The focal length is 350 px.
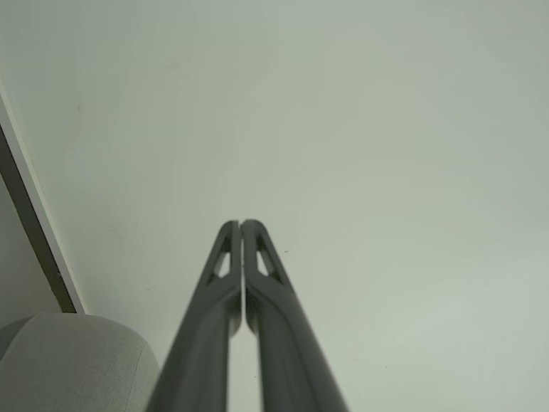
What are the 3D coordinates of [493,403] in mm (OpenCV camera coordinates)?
(762, 690, 1271)

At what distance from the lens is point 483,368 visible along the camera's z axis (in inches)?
44.52

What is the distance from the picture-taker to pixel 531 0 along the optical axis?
0.545 metres

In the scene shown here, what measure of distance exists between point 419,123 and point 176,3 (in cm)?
46.1

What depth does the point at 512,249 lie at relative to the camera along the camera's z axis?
83.7 centimetres

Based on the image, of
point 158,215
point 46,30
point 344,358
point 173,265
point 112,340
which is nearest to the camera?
point 46,30

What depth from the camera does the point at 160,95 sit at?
591mm

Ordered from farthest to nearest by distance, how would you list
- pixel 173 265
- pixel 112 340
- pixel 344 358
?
1. pixel 344 358
2. pixel 173 265
3. pixel 112 340

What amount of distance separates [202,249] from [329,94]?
0.439 m

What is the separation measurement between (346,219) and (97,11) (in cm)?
60.7

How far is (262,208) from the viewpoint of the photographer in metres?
0.744

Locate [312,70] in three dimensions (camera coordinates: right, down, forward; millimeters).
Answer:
(63, -226, 588)

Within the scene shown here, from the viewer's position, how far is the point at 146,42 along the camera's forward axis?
539 millimetres

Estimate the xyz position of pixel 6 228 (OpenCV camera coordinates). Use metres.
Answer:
(-0.574, 0.049, 0.673)

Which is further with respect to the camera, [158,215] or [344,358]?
[344,358]

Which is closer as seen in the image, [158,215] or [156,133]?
[156,133]

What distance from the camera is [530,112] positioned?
650 millimetres

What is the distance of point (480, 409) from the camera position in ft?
4.248

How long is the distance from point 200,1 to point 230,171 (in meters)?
0.300

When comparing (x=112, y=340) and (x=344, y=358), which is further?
(x=344, y=358)

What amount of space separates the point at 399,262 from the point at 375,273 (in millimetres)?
61

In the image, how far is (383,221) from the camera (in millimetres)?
780

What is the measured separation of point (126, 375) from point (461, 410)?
4.119 feet
